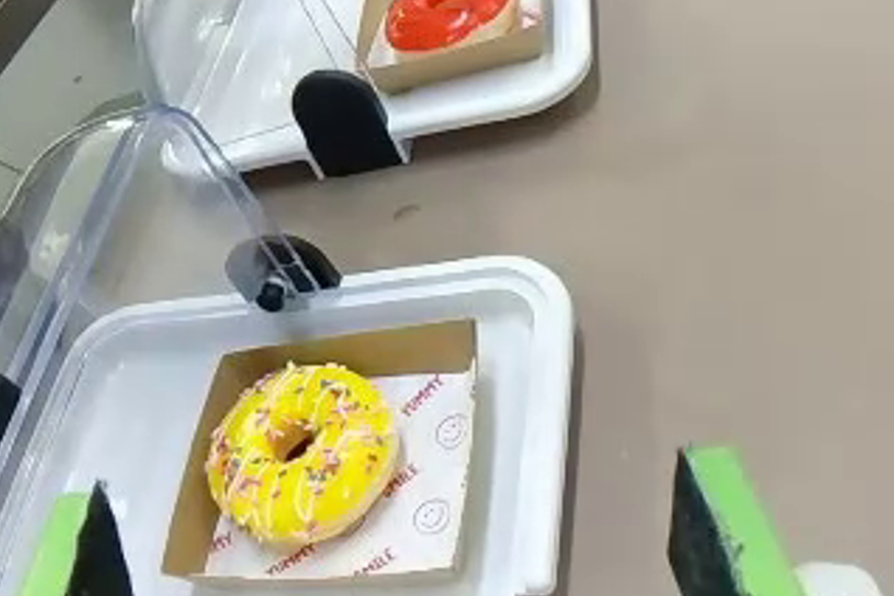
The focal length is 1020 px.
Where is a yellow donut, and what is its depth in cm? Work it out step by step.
Position in the image: (305, 454)
Edge pixels: (246, 531), (361, 378)
Size in pixels = sqrt((361 - 246)^2 + (531 - 378)^2) = 191 px
True size ≈ 9.1 cm
Depth = focal length * true size / size in pixels = 1020 * 9.1 / 191 = 48.6 cm
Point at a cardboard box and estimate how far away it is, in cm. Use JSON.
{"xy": [411, 532], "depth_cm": 43.5}
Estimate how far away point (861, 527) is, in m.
0.363
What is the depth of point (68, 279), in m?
0.371
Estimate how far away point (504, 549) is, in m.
0.404
